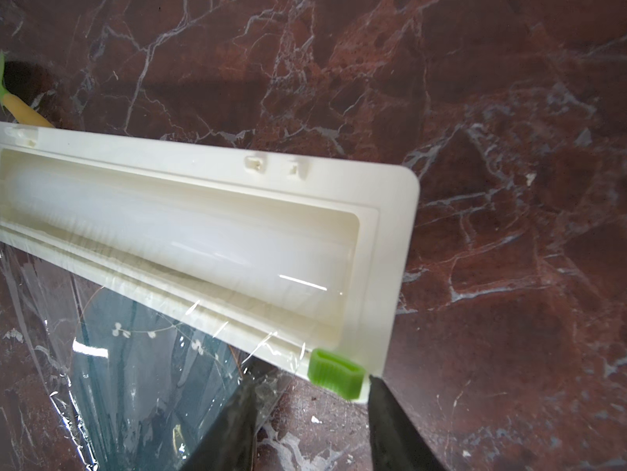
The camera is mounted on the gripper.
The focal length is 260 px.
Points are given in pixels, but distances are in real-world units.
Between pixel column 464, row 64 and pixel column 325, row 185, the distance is 5.0in.
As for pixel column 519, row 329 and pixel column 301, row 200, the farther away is pixel column 519, row 329.
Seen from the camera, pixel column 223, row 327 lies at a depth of 5.3in.
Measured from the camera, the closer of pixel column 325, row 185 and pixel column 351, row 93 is pixel column 325, row 185.
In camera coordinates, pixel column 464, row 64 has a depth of 6.4in.
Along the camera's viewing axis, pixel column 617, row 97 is 5.5in out.
